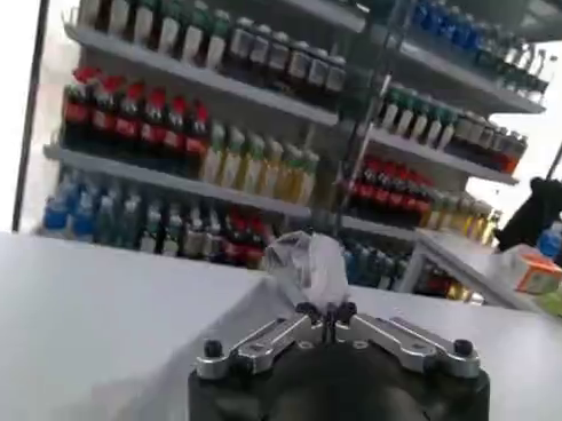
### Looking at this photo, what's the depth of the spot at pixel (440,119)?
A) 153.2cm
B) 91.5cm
A)

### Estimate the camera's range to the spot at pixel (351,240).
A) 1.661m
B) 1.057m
A)

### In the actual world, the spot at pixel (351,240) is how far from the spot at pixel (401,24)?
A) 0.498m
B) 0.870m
B)

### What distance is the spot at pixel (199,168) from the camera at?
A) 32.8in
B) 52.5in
B)

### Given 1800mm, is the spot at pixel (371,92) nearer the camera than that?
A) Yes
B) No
A)

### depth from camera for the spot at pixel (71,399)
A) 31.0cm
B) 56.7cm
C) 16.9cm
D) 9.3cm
A)

